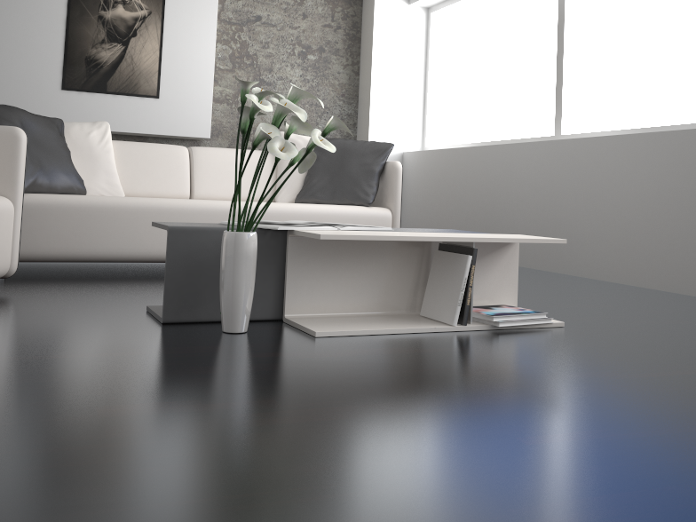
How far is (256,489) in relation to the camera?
122 cm

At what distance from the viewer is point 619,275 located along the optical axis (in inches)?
180

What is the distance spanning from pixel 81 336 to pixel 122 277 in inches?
61.0

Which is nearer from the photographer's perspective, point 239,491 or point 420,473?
point 239,491

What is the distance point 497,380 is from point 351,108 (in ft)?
18.3

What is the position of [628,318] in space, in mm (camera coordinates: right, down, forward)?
(1119, 226, 3154)

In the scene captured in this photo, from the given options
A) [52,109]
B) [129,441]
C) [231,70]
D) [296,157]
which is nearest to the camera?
[129,441]

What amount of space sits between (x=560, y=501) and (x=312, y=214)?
3.27 meters

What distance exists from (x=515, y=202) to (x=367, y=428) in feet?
13.8

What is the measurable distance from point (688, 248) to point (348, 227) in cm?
217

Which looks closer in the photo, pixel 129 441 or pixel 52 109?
pixel 129 441

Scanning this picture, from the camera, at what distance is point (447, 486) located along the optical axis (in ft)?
4.13

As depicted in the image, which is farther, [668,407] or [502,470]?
[668,407]

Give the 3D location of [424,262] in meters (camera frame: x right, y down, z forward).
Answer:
(0.29, 0.00, 2.93)

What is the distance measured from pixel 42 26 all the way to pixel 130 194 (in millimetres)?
2324

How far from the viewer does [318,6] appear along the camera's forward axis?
23.1 ft

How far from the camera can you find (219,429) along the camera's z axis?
4.93 ft

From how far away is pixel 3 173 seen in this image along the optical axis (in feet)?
10.3

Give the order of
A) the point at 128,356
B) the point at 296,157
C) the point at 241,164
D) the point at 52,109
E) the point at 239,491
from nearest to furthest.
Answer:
1. the point at 239,491
2. the point at 128,356
3. the point at 241,164
4. the point at 296,157
5. the point at 52,109

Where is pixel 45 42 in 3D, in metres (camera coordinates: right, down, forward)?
(-2.35, -1.69, 5.98)

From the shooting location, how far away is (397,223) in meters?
4.62

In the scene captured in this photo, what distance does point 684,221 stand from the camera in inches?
161

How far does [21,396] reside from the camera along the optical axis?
1676 millimetres
